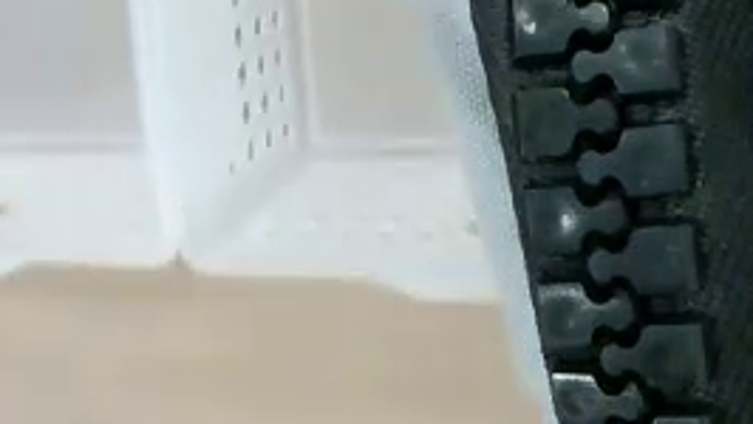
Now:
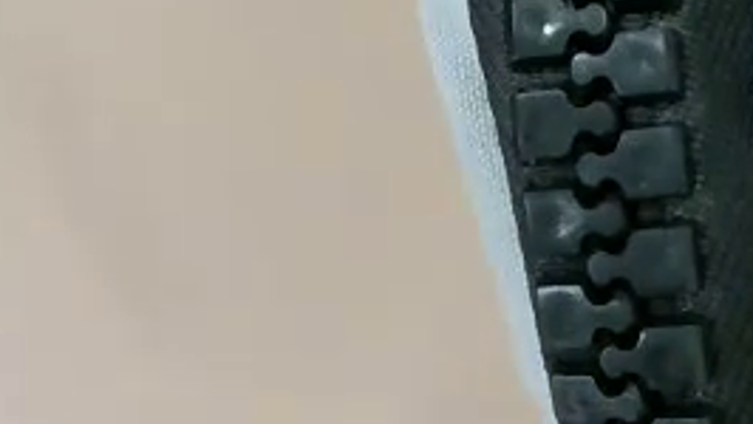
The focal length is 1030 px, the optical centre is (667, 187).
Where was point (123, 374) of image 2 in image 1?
out of view
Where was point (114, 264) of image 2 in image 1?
out of view
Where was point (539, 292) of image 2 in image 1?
on the gripper
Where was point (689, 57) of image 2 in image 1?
on the gripper
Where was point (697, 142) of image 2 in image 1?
on the gripper
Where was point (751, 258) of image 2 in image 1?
on the gripper
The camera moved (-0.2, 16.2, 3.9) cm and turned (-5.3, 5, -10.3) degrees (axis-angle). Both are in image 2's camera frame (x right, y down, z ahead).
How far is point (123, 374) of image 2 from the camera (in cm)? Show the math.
Match in image 1: out of view, so can't triangulate
Depth ≈ 42.9 cm
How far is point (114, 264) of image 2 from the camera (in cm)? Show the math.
Match in image 1: out of view, so can't triangulate
Depth ≈ 40.6 cm
